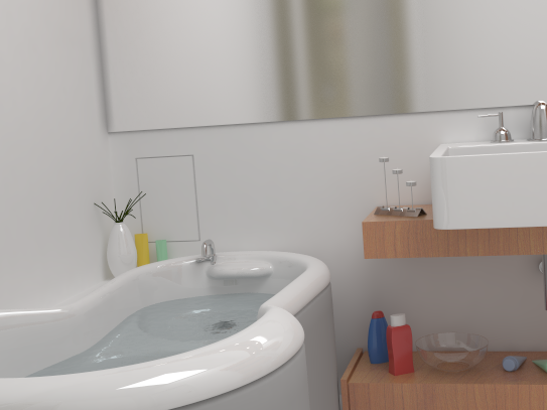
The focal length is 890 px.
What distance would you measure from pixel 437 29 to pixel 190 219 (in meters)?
1.17

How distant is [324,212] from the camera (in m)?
3.32

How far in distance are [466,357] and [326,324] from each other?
0.48 m

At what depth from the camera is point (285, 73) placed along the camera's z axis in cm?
327

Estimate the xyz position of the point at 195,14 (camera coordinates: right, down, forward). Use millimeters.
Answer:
(-292, -715, 3325)

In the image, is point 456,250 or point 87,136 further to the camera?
point 87,136

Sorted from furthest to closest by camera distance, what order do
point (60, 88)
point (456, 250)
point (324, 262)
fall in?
point (324, 262) > point (60, 88) > point (456, 250)

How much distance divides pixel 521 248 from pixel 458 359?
43 centimetres

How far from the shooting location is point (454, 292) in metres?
3.24

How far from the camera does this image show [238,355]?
1.80m

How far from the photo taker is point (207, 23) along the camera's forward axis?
3.32m

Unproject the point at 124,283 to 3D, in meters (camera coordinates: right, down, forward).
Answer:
(-0.50, 0.26, 3.03)

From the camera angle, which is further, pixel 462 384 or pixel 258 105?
pixel 258 105

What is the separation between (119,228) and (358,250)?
89cm

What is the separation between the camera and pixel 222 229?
11.3ft

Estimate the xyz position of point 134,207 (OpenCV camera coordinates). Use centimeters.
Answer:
(-54, 1, 351)

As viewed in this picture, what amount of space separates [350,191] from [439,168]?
671 mm

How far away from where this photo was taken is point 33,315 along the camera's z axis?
8.25ft

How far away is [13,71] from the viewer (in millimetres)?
2830

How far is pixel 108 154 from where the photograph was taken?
348 cm

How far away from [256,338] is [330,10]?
166 cm

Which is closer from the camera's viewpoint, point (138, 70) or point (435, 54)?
point (435, 54)

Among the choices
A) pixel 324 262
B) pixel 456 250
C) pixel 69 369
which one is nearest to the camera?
pixel 69 369
